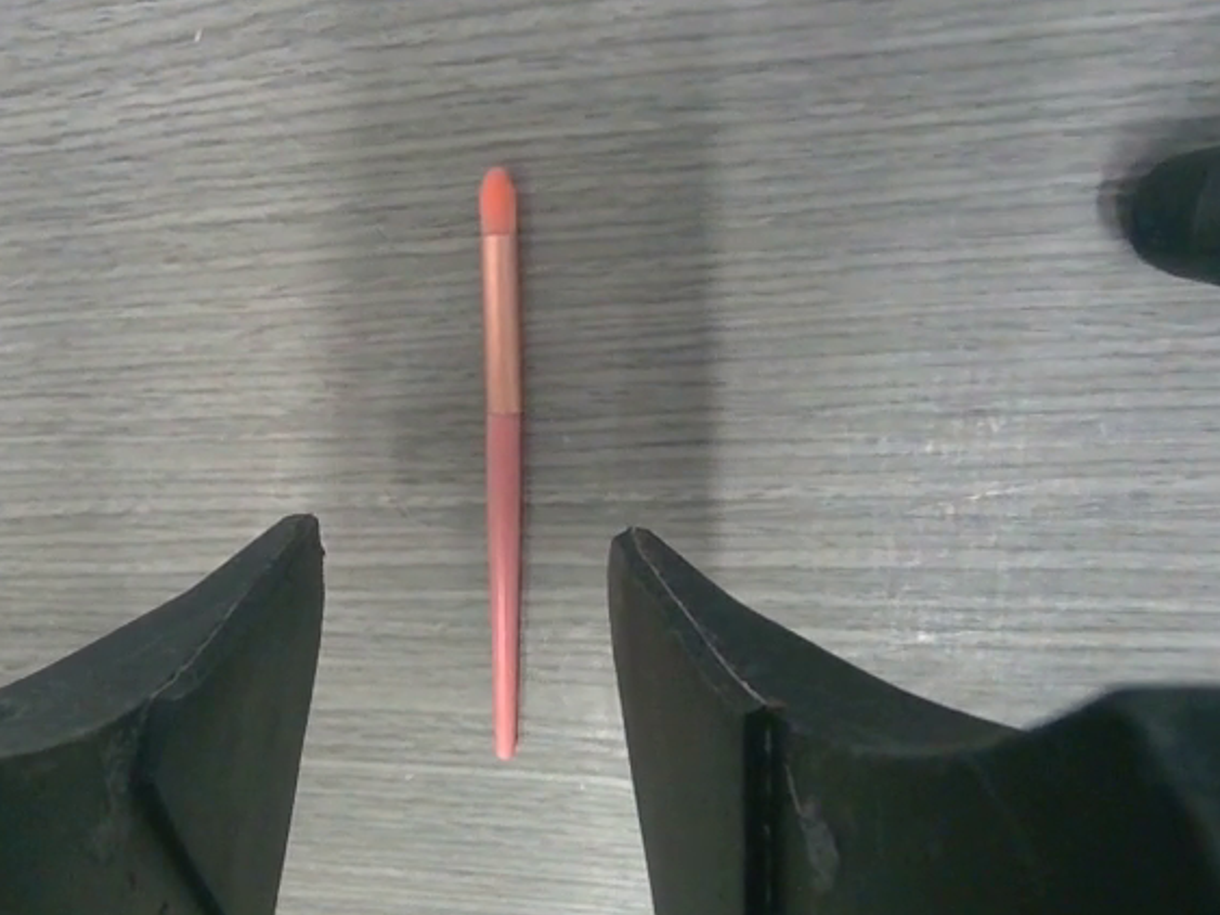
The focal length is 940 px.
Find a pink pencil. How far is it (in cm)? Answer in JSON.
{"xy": [495, 191], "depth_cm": 14.6}
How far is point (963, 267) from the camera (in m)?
0.138
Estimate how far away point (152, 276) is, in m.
0.164
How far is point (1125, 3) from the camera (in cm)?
12.6
